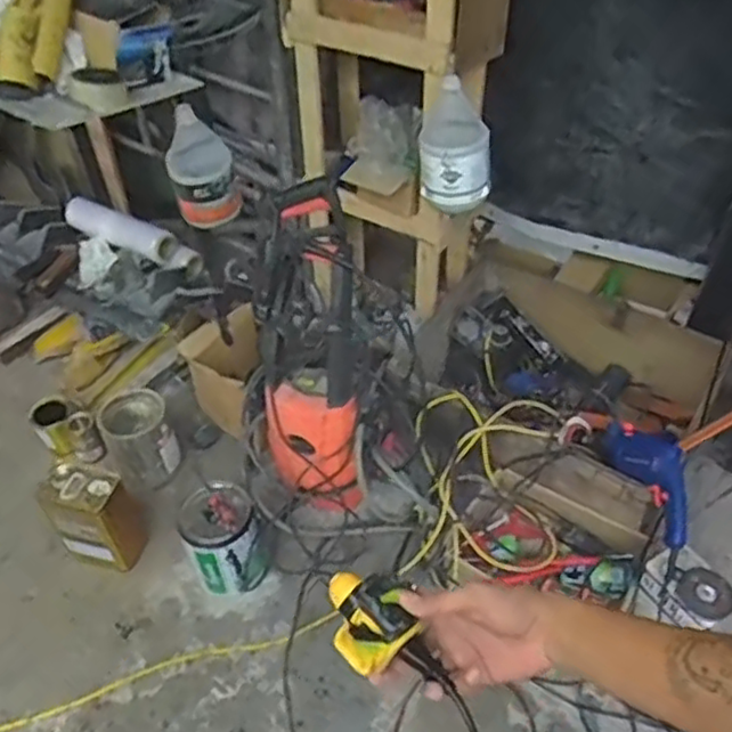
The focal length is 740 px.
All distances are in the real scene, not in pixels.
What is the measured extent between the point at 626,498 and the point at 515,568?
27.7 cm

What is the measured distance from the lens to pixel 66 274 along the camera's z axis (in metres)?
2.020

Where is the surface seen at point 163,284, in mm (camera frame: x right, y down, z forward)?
(-528, -213, 1941)

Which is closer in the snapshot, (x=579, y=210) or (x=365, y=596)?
(x=365, y=596)

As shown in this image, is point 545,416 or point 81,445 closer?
point 545,416

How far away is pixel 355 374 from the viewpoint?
1642 millimetres

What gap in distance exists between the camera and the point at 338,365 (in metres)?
1.582

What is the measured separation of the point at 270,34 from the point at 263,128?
0.427m

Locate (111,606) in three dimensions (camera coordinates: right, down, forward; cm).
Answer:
(-57.3, 54.0, 167.3)

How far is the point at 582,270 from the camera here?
2.095 metres

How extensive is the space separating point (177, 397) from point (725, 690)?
1.762 m

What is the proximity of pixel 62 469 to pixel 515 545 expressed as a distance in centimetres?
102.1

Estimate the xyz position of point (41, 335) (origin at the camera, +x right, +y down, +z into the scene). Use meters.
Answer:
(-1.018, -0.095, 2.333)

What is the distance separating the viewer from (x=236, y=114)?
234.5 centimetres

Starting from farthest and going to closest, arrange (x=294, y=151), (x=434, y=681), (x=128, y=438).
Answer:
(x=294, y=151) > (x=128, y=438) > (x=434, y=681)

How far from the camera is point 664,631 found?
20.57 inches

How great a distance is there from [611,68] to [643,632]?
140.6 cm

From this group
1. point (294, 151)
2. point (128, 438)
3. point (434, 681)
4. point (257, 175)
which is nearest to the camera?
point (434, 681)

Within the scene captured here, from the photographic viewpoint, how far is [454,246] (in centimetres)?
208.6

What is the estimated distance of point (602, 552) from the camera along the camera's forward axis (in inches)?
64.50

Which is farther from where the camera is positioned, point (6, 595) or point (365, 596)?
point (6, 595)

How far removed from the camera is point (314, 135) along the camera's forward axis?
195.8cm

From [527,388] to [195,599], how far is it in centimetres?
94.8
